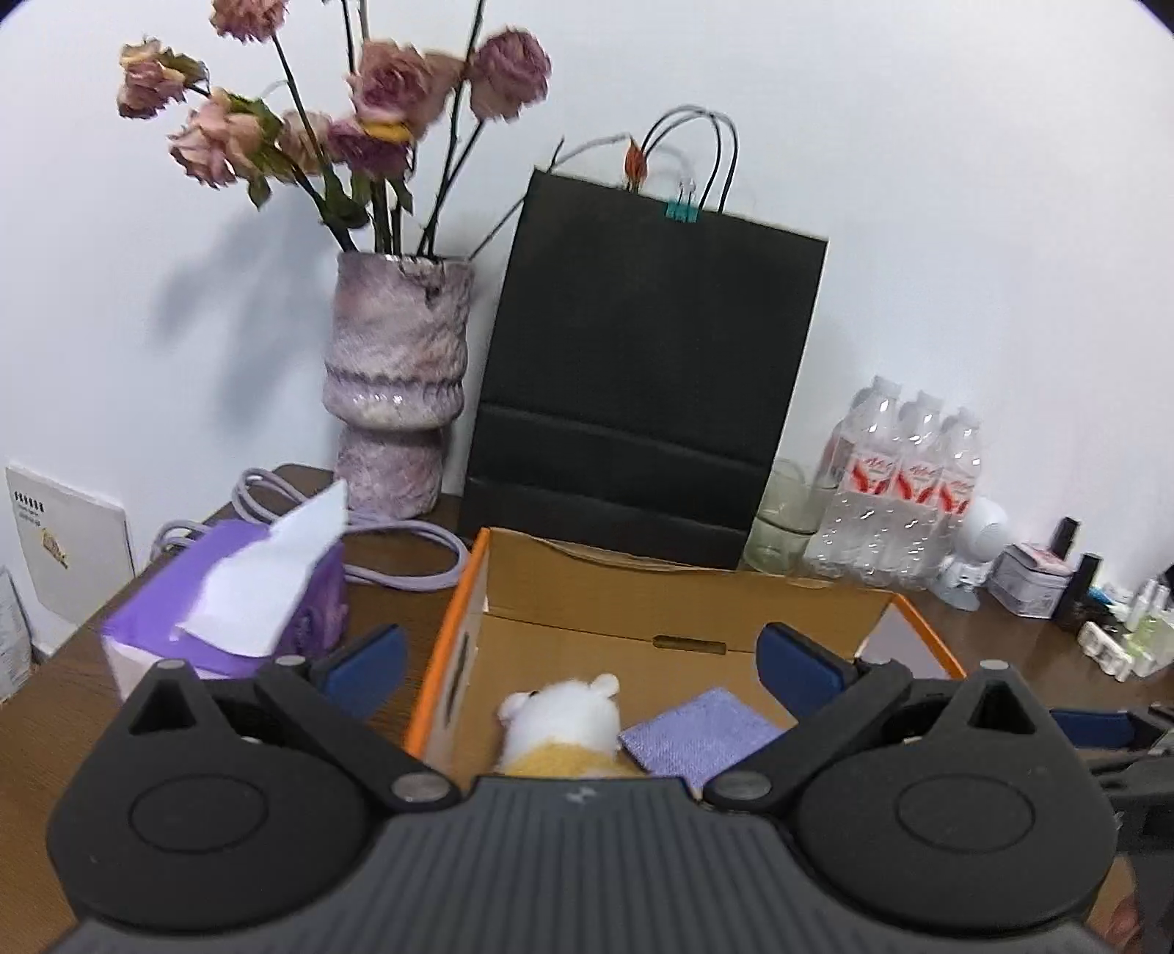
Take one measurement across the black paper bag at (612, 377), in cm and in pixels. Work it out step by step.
Actual size ≈ 25.1 cm
Edges: (489, 349), (784, 418)
Size in the image = √((784 - 489)² + (418 - 349)²) = 303 px
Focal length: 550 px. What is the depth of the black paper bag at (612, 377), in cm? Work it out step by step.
Distance = focal length · actual size / size in the image = 550 · 25.1 / 303 = 45.6 cm
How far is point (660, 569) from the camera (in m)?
0.381
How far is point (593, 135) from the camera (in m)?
0.461
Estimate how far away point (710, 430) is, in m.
0.452
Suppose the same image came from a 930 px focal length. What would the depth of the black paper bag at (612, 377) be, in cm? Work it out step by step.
Distance = focal length · actual size / size in the image = 930 · 25.1 / 303 = 77.0 cm
